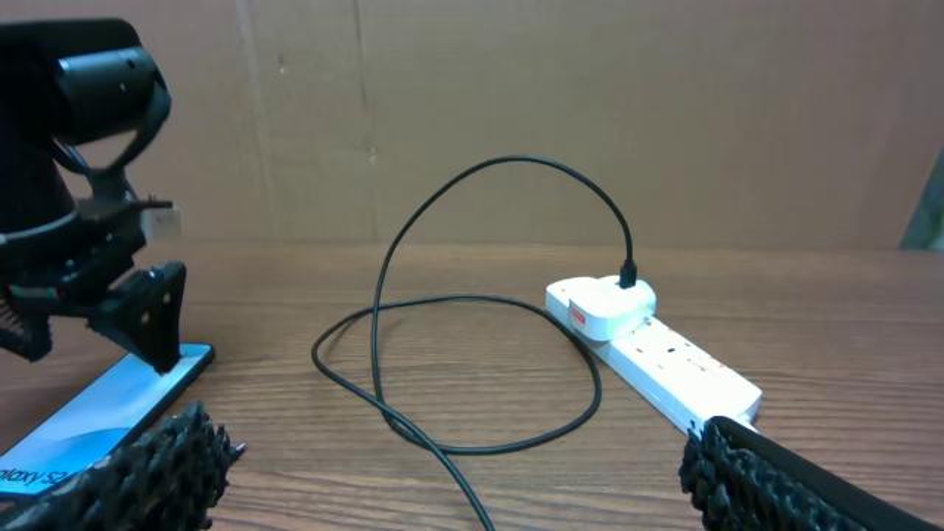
> Am I, at my fingertips, closer than 12 cm to the white elongated power strip at column 671, row 369?
nope
